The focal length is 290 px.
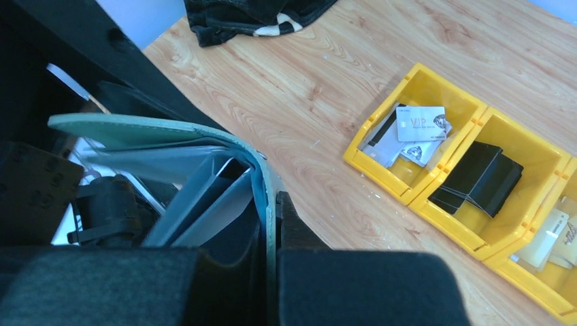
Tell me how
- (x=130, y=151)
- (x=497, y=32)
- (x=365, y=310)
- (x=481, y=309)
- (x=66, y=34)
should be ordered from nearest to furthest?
(x=365, y=310) < (x=66, y=34) < (x=130, y=151) < (x=481, y=309) < (x=497, y=32)

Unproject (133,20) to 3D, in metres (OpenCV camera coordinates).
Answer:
(-0.286, -0.265, 0.543)

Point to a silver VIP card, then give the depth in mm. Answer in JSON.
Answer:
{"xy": [420, 123], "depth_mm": 455}

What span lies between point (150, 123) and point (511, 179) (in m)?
0.502

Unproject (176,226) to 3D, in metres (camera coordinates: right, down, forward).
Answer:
(-0.043, 0.026, 0.115)

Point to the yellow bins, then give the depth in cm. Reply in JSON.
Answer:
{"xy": [415, 193], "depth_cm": 41.2}

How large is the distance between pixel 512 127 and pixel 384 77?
0.212 meters

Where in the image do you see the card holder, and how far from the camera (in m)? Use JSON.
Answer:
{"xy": [136, 125], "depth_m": 0.104}

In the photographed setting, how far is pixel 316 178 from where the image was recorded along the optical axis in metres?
0.478

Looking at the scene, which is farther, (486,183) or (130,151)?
(486,183)

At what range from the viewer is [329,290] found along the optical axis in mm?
31

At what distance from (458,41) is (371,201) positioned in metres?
0.350

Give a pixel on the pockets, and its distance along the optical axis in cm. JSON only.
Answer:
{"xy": [197, 197], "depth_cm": 11.4}

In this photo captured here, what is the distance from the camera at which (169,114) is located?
11.7 centimetres

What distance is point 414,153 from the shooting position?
45.7 centimetres

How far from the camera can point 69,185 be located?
0.451ft

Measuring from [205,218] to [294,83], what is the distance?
0.450 m

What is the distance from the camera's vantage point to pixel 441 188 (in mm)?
435

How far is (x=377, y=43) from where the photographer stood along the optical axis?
0.548 metres

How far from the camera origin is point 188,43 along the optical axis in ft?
1.880

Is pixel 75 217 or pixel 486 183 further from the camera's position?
pixel 486 183
